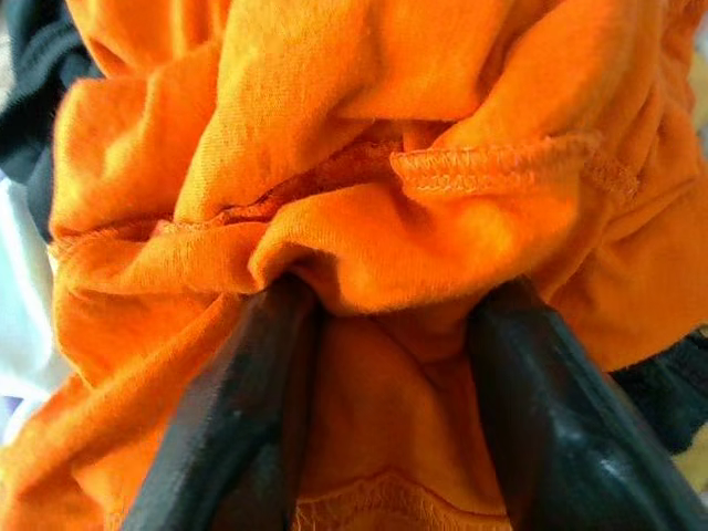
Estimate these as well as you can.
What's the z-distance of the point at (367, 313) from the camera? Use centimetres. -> 8.0 cm.
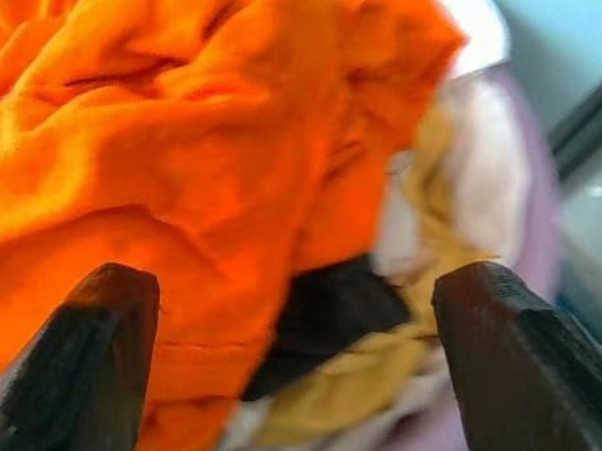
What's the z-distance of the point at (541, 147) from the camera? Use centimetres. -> 27.5 cm.
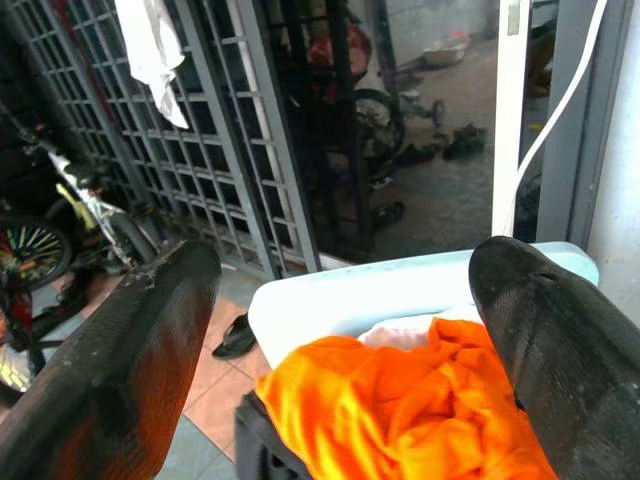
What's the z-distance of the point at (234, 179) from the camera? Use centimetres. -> 126.4 cm.
